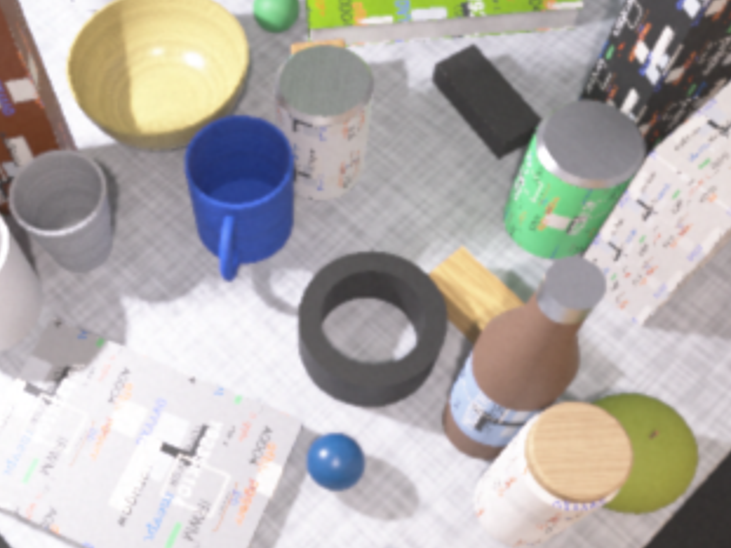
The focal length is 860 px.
Can you measure point (619, 304) to the ball seen at (334, 462)?
A) 0.263 m B) 0.124 m C) 0.559 m
=> A) 0.263 m
How far away from the viewer does the box seen at (701, 191) sit?
A) 0.570 m B) 0.380 m C) 0.854 m D) 0.254 m
=> A) 0.570 m
distance camera the ball seen at (334, 462)
A) 0.877 m B) 0.592 m
=> B) 0.592 m
